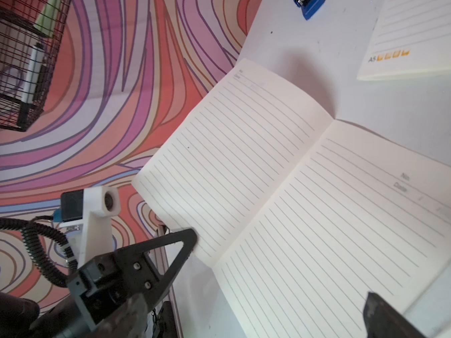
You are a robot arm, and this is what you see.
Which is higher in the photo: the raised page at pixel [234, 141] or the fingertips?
The raised page at pixel [234, 141].
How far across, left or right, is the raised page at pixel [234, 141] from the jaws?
2.9 cm left.
